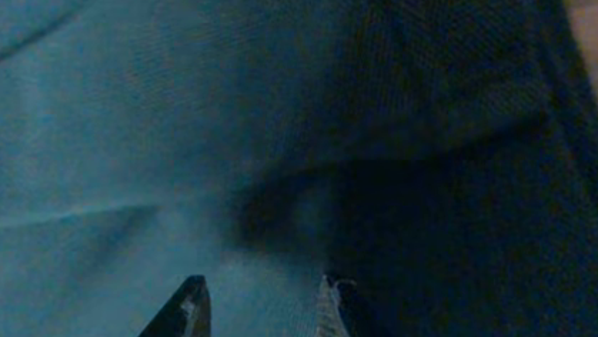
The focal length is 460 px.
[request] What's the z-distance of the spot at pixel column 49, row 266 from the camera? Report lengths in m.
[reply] 0.138
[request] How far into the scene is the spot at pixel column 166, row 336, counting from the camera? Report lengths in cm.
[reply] 6.7
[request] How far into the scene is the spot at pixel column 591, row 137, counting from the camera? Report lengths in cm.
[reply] 9.0
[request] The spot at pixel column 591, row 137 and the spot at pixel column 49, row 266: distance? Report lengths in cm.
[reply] 14.5
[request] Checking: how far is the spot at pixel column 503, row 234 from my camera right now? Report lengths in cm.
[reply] 9.9
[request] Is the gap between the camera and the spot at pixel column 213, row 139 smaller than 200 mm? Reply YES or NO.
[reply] YES
